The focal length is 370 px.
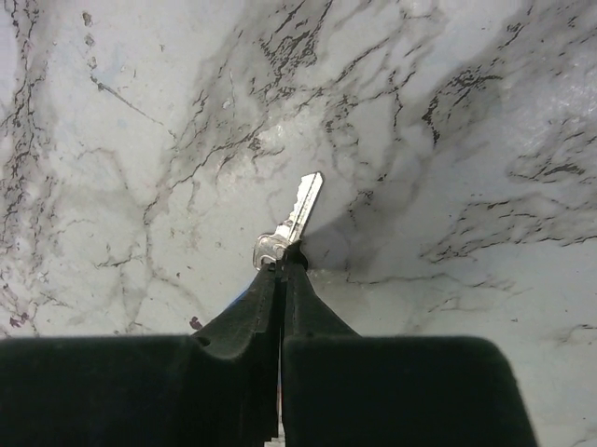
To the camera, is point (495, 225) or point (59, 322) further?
point (59, 322)

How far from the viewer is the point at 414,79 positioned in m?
0.115

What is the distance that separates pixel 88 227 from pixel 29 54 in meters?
0.081

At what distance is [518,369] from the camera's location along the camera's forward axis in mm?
145

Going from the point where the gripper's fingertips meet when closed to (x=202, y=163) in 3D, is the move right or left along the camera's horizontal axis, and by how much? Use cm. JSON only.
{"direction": "left", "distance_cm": 3.5}

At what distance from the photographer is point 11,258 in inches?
8.61

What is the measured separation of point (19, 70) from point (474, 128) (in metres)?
0.189

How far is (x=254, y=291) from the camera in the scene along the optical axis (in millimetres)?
111

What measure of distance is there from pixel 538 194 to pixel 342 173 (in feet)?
0.212

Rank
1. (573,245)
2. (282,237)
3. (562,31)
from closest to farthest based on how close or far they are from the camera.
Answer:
1. (562,31)
2. (573,245)
3. (282,237)

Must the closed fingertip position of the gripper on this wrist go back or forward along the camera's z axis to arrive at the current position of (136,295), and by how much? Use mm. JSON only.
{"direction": "forward", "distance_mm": 48}

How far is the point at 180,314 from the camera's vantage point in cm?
19.2

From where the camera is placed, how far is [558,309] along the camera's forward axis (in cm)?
13.0

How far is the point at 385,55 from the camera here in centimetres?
11.5

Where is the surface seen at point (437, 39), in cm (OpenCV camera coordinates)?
(4.1, -5.6, 10.8)

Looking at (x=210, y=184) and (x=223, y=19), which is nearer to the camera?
(x=223, y=19)

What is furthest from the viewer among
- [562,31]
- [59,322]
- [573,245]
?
[59,322]

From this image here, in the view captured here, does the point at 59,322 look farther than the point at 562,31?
Yes

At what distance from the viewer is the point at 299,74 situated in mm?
125

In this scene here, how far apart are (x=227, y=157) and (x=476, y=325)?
0.390ft

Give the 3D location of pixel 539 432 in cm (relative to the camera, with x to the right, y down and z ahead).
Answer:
(10.2, 8.8, 15.4)

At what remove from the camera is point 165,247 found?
0.577 ft

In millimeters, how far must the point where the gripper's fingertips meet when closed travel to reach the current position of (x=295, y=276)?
23

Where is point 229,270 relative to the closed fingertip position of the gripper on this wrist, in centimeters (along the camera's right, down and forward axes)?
(-2.8, 0.1, 2.1)

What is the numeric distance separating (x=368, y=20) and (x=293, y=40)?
2.5 cm

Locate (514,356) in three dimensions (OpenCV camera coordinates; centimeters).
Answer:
(8.4, 5.2, 14.3)

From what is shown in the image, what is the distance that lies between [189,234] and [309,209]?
0.197ft
